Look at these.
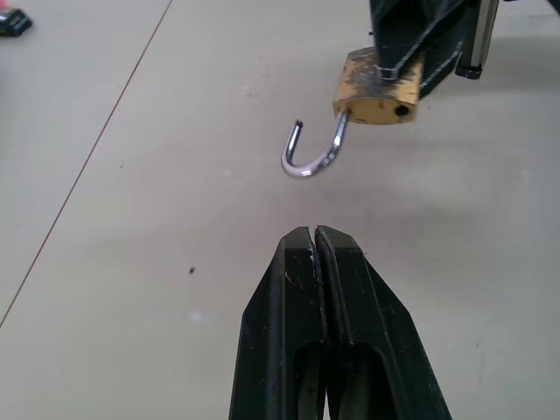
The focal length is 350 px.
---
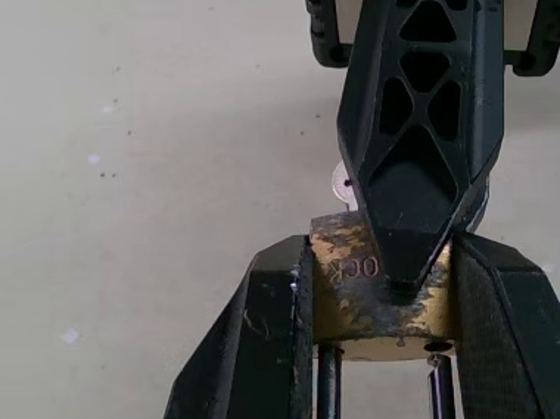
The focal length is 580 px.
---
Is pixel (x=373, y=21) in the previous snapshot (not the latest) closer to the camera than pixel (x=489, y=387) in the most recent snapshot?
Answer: no
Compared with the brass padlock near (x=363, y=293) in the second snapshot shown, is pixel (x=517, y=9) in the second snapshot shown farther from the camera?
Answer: yes
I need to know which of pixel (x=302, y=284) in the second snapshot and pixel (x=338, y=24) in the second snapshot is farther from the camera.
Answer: pixel (x=338, y=24) in the second snapshot
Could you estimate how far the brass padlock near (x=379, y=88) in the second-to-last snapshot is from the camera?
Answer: approximately 10.3 centimetres
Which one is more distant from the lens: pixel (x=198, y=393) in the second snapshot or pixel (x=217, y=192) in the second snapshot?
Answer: pixel (x=217, y=192) in the second snapshot
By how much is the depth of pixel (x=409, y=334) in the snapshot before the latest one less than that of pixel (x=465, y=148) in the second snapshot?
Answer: 3.2 centimetres
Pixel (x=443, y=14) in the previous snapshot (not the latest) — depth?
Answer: approximately 10.2 centimetres
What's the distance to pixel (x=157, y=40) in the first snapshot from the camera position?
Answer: approximately 31.0 centimetres
